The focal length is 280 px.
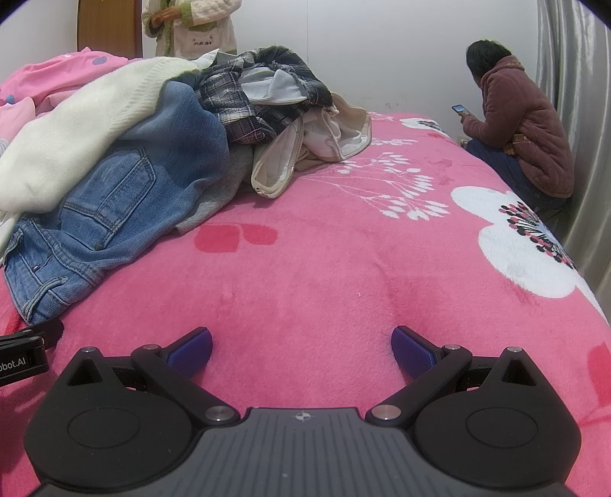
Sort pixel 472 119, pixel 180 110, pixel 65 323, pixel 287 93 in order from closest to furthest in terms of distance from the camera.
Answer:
pixel 65 323 < pixel 180 110 < pixel 287 93 < pixel 472 119

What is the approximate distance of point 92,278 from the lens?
0.210 m

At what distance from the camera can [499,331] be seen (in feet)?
0.512

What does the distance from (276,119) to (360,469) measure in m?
0.312

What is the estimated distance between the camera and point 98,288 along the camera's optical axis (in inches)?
8.37

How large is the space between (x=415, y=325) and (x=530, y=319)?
0.321 ft

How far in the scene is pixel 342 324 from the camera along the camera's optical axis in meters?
0.173

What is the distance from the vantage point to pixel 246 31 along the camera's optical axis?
1268mm

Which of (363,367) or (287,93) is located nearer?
(363,367)

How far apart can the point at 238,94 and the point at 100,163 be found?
171 millimetres

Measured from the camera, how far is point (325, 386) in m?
0.140

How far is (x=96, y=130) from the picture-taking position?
0.798 ft

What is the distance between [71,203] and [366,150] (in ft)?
1.343

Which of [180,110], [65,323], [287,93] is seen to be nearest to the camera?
[65,323]

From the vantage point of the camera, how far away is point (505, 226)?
0.828ft

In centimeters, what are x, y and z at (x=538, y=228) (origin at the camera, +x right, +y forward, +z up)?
(28.1, 25.4, 4.2)

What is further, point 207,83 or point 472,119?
point 472,119

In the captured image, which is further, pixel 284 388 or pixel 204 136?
pixel 204 136

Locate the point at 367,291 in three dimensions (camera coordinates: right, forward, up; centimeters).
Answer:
(4.4, 19.3, -2.0)

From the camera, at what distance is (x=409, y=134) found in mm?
524

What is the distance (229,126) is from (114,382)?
0.252 m

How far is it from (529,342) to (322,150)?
0.317 m

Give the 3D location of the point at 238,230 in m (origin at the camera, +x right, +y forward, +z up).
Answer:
(-0.061, 0.263, 0.030)
